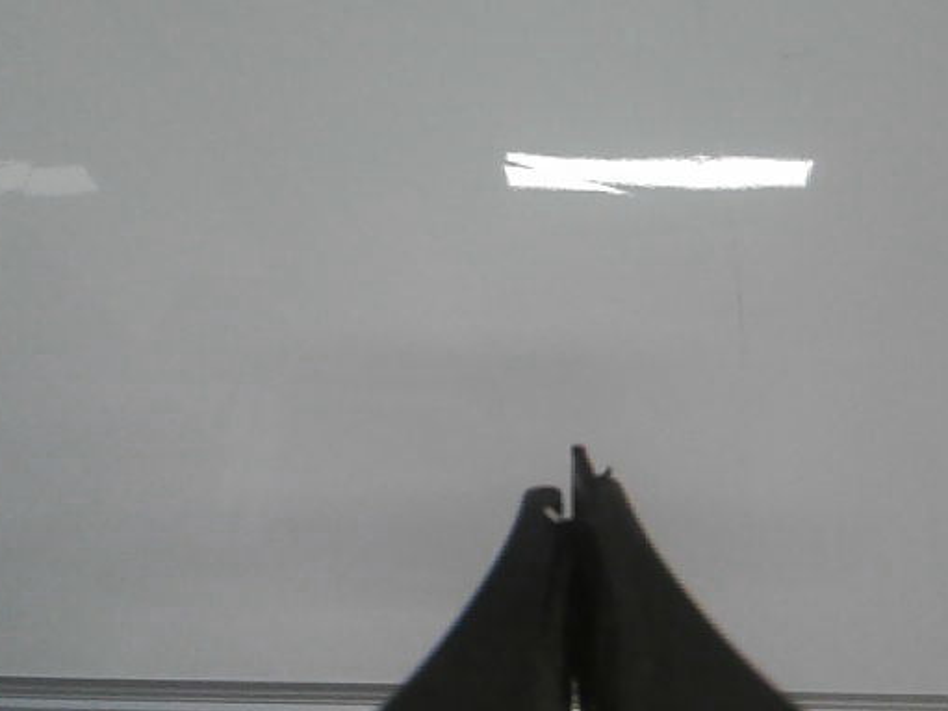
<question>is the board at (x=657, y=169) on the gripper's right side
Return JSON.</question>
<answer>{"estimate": true}</answer>
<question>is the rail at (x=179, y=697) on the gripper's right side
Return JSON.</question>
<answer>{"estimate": false}</answer>
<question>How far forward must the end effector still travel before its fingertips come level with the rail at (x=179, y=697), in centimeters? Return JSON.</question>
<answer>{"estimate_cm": 19.4}</answer>
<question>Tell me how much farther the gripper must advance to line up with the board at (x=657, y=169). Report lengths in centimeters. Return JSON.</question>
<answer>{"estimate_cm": 25.0}</answer>
